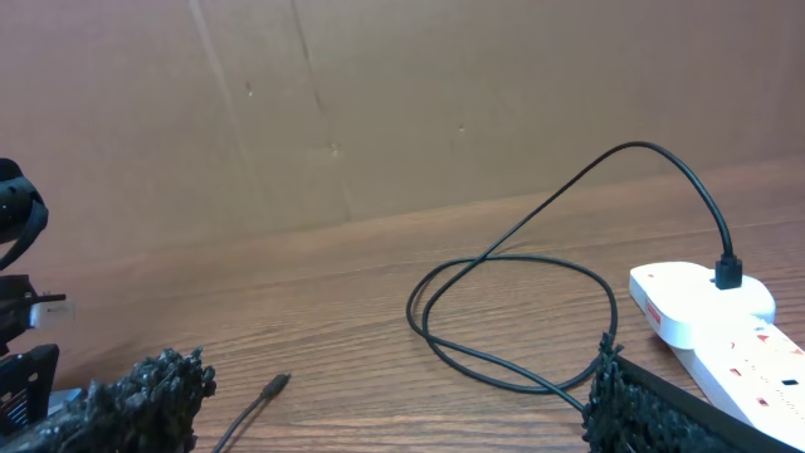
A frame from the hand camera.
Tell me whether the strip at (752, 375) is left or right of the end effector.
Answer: Right
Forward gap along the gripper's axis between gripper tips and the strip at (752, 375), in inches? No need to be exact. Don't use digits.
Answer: Five inches
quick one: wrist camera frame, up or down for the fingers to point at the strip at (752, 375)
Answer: Down
